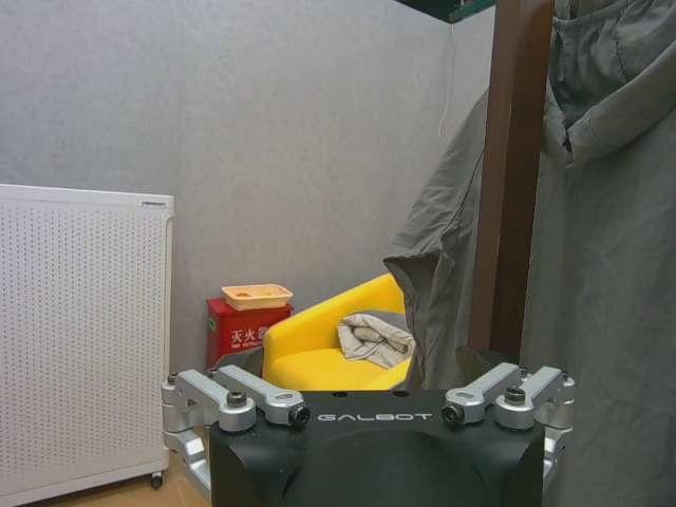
camera-to-yellow chair distance	1.78 m
depth at the spot at (428, 88)	2.39 m
